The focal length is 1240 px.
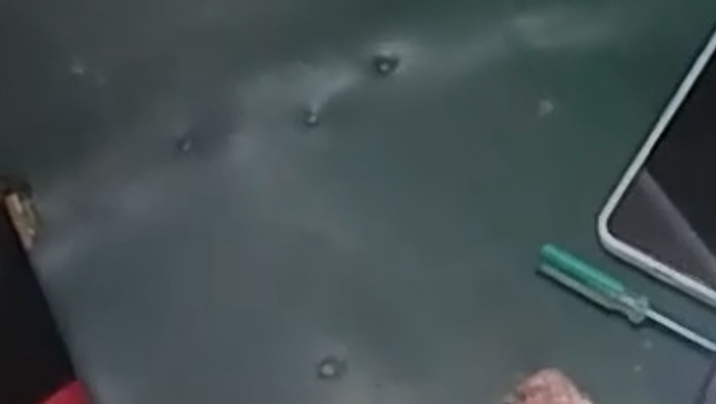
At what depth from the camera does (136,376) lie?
532 mm

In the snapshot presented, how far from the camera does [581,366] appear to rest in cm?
52.2

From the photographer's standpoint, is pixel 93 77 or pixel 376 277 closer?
pixel 376 277

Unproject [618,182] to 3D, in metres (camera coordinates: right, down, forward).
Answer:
(0.118, -0.009, 0.556)

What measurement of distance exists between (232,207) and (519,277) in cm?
13.5

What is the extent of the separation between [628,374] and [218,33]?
0.266 metres

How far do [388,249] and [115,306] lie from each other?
0.121m

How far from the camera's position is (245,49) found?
2.035ft

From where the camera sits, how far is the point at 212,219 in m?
0.570

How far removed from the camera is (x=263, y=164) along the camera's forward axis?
1.909 feet

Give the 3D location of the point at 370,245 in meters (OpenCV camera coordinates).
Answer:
(0.006, 0.020, 0.561)

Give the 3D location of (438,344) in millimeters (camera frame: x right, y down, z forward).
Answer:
(35, 61, 535)

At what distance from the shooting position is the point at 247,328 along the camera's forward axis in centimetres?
54.3

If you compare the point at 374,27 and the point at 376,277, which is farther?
the point at 374,27

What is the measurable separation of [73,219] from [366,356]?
147mm

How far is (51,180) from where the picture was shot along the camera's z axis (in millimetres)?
576

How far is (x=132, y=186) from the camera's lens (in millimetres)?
578

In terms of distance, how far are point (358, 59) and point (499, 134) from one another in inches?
3.19

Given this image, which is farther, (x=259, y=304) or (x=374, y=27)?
(x=374, y=27)

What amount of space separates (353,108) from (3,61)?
0.176 metres

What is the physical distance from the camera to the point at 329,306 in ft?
1.794
